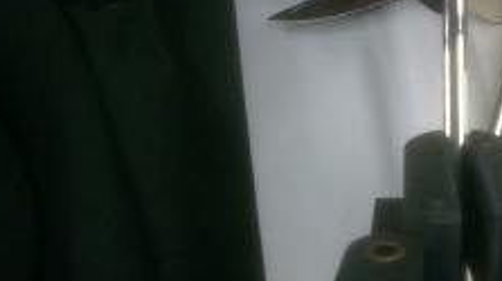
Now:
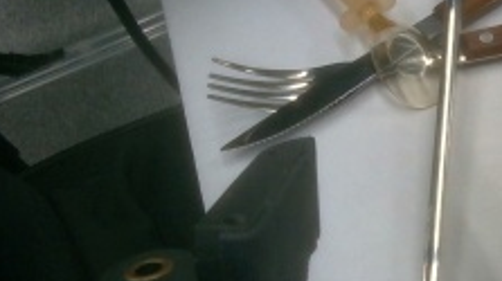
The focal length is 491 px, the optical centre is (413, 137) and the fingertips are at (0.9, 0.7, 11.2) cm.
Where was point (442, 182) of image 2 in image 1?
out of view
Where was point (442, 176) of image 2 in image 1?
out of view
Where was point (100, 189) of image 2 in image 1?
[124, 20]
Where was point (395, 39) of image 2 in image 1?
out of view
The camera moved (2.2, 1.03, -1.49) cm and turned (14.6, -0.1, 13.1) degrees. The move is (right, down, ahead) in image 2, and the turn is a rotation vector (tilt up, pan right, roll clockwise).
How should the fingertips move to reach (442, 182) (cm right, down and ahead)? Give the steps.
Match in image 1: out of view, so can't triangulate
Depth ≈ 18.0 cm
Right of the camera = (x − centre x) × depth / focal length = (442 − 413) × 18.0 / 491 = 1.1 cm
Down from the camera = (y − centre y) × depth / focal length = (182 − 137) × 18.0 / 491 = 1.6 cm
From the fingertips = (right, down, depth) − fingertips = (1.1, 1.6, 18.0) − (0.9, 0.7, 11.2) = (0.2, 0.9, 6.8) cm
Between the fingers? no
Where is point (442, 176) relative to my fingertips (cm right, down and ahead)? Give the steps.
Match in image 1: out of view, so can't triangulate
Depth ≈ 18.1 cm
Right of the camera = (x − centre x) × depth / focal length = (442 − 413) × 18.1 / 491 = 1.1 cm
Down from the camera = (y − centre y) × depth / focal length = (176 − 137) × 18.1 / 491 = 1.4 cm
From the fingertips = (right, down, depth) − fingertips = (1.1, 1.4, 18.1) − (0.9, 0.7, 11.2) = (0.2, 0.7, 6.9) cm
Between the fingers? no
